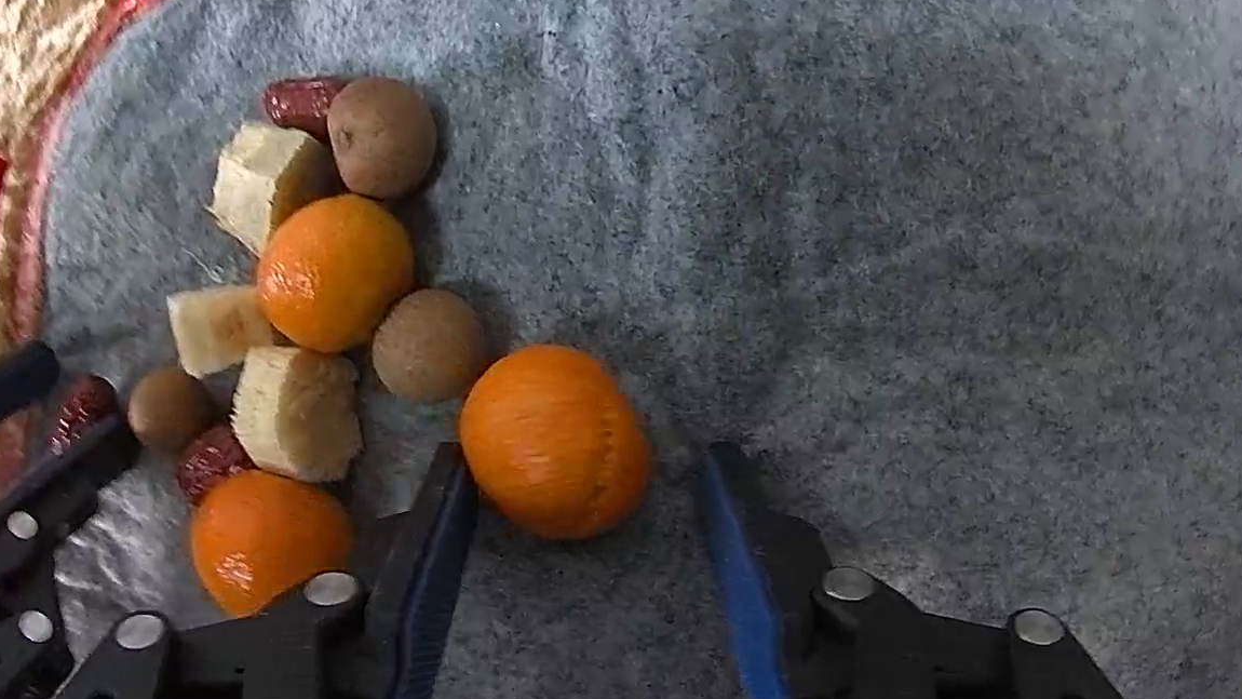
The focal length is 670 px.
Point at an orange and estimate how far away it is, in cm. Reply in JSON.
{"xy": [551, 437], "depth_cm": 10.2}
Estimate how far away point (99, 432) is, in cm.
13.6
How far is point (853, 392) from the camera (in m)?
0.112
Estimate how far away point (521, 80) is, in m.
0.137
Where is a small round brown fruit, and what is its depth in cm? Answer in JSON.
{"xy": [382, 124], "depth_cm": 12.8}
